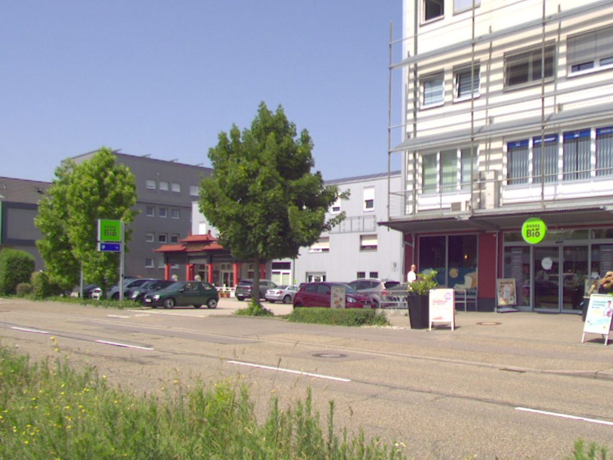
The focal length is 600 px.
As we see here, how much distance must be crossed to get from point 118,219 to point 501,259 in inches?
777

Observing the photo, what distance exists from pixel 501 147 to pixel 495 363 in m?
11.9

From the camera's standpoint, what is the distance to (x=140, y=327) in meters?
21.6

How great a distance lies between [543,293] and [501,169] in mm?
5102

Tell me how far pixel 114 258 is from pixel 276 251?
1359 centimetres

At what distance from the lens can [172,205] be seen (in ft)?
231

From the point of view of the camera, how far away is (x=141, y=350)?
13.8 meters

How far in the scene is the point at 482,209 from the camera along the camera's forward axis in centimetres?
2112

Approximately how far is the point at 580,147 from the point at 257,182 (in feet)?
37.7

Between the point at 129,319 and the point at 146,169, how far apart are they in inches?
1799

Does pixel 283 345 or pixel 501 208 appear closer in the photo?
pixel 283 345

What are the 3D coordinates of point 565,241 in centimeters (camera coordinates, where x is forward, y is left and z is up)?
(1954, -883, -36)

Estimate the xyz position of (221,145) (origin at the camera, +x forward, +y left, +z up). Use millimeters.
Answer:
(22923, 3084, 3038)

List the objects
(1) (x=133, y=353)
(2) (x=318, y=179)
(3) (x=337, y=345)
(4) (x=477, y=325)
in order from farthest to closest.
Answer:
(2) (x=318, y=179)
(4) (x=477, y=325)
(3) (x=337, y=345)
(1) (x=133, y=353)

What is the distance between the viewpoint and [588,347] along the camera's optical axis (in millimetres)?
12675

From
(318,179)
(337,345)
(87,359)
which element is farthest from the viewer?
(318,179)

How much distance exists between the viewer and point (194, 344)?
15343 mm

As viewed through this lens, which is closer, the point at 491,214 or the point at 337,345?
the point at 337,345

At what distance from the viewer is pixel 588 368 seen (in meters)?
10.1

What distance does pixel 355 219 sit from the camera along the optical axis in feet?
149

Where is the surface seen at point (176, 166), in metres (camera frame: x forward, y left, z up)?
(71.51, 14.77, 7.01)

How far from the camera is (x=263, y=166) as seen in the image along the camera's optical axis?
21.8m

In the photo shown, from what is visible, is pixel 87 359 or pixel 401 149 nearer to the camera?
pixel 87 359
